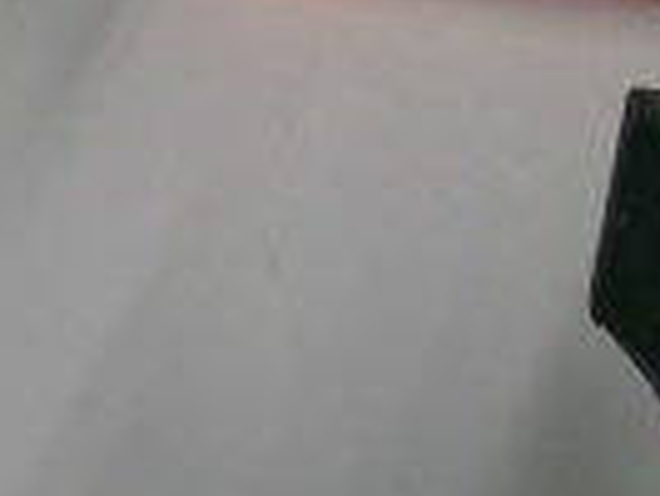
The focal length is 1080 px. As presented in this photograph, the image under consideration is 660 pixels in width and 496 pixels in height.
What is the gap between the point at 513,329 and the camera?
15.0 cm

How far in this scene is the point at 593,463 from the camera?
0.138 m

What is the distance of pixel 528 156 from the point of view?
16.2cm

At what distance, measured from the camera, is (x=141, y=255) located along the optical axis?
180mm

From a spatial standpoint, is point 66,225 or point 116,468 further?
point 66,225

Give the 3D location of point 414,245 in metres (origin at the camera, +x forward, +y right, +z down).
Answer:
(0.162, 0.012, 0.000)

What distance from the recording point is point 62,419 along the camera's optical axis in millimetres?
169

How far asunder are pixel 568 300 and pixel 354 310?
0.030 metres

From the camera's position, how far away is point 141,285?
0.177 m

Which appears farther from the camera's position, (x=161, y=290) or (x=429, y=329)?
(x=161, y=290)

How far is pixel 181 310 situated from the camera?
17.1cm

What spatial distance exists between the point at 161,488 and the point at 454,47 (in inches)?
3.28

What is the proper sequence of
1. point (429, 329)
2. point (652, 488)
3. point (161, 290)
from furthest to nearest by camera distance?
point (161, 290)
point (429, 329)
point (652, 488)

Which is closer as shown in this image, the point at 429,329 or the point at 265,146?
the point at 429,329

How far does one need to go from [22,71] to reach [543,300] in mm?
121

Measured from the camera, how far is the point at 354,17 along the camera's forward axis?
188 mm

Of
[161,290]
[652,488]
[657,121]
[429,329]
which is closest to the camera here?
[657,121]

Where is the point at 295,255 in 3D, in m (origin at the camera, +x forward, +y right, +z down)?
(0.168, -0.006, 0.001)

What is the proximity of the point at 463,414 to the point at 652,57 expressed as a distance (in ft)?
0.195

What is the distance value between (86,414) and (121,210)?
3.8 centimetres

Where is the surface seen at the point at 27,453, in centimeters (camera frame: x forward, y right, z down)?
(16.8, -4.9, 3.3)

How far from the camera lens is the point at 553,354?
0.146 meters
